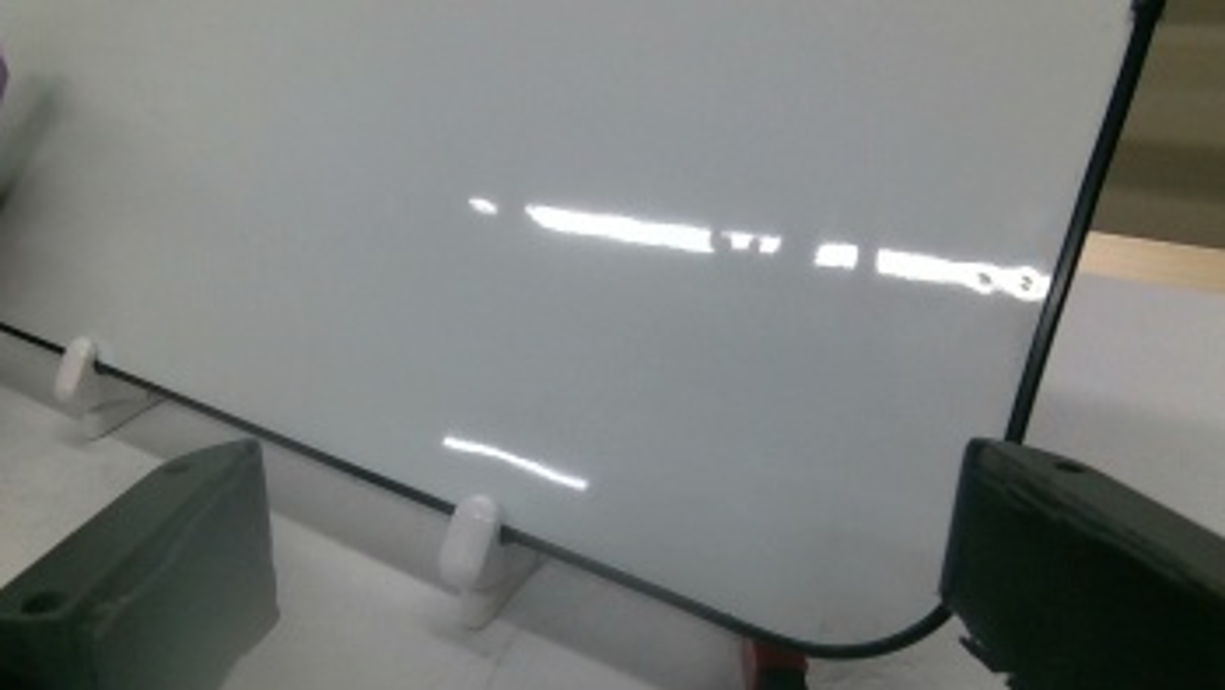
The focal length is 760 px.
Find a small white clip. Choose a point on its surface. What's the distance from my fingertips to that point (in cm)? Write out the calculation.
Where the fingertips would meet: at (597, 464), depth ~ 11.2 cm
Small white clip: at (103, 401), depth ~ 26.9 cm
Ahead = object depth - fingertip depth = 26.9 - 11.2 = 15.7 cm
Right of the fingertips ~ -16.3 cm
Down from the fingertips ~ -1.3 cm
Total distance = sqrt(ahead**2 + right**2 + down**2) = sqrt(15.7**2 + (-16.3)**2 + (-1.3)**2) = 22.7 cm
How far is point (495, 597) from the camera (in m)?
0.195
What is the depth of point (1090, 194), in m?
0.143
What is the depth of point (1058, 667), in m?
0.080
